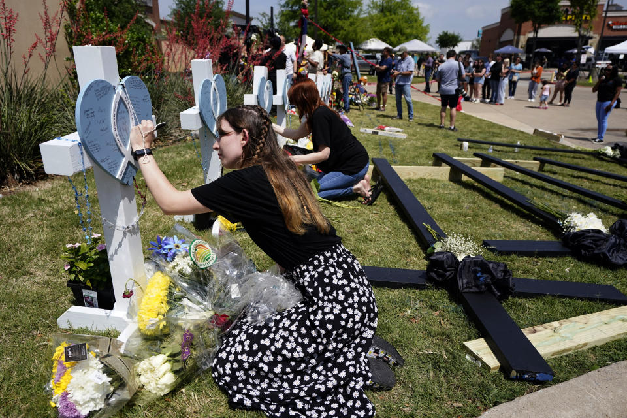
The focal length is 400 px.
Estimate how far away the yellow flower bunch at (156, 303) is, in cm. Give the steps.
Edge pixels: (157, 271), (151, 335)
Physical span ≈ 37.9 cm
Apparent span = √((157 − 151)² + (335 − 271)²) = 64 px
Depth = focal length × physical span / apparent span = 400 × 37.9 / 64 = 236.9 cm
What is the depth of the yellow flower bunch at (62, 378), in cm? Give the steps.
Edge pixels: (62, 342), (57, 406)
Physical span ≈ 30.9 cm
Apparent span = √((62 − 57)² + (406 − 342)²) = 64 px
Depth = focal length × physical span / apparent span = 400 × 30.9 / 64 = 193.1 cm
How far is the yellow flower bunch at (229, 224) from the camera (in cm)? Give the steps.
Edge pixels: (217, 218), (242, 228)
Physical span ≈ 27.0 cm
Apparent span = √((242 − 217)² + (228 − 218)²) = 27 px
Depth = focal length × physical span / apparent span = 400 × 27.0 / 27 = 400.0 cm
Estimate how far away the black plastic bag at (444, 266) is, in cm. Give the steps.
Edge pixels: (426, 268), (457, 268)
Physical span ≈ 25.3 cm
Apparent span = 457 − 426 = 31 px
Depth = focal length × physical span / apparent span = 400 × 25.3 / 31 = 326.5 cm
